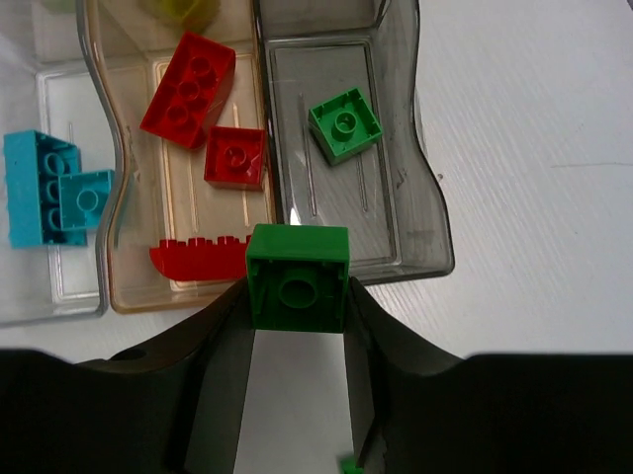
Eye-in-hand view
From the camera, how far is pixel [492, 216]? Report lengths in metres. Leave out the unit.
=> 0.246
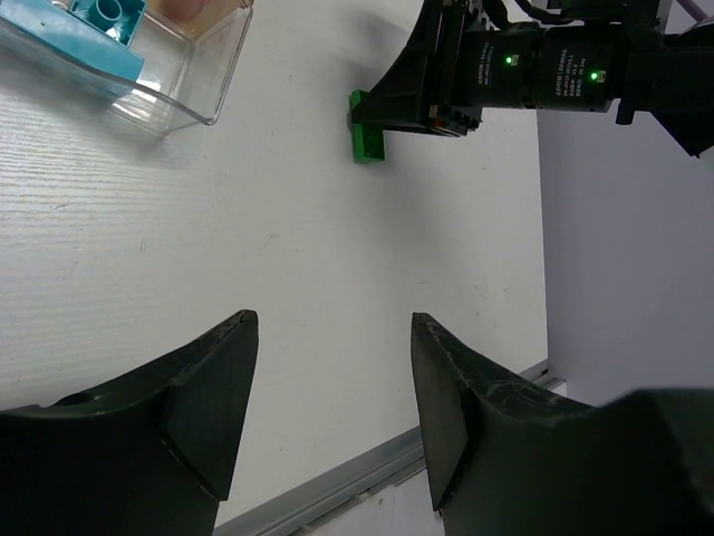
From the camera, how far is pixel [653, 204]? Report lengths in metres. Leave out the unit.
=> 0.671
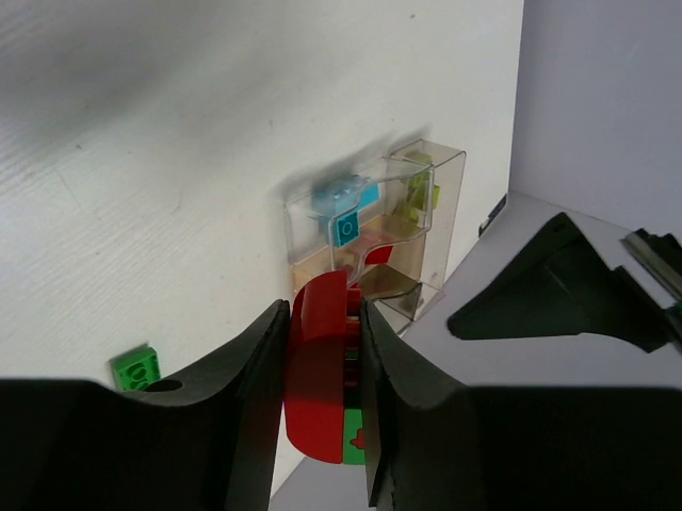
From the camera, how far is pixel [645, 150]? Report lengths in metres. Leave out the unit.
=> 0.652
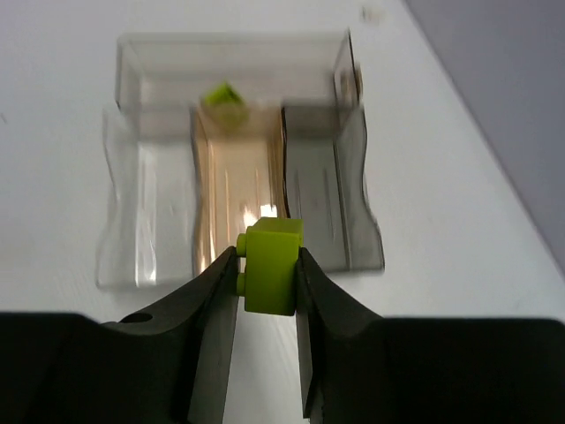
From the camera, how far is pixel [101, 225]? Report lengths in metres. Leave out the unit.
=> 0.344
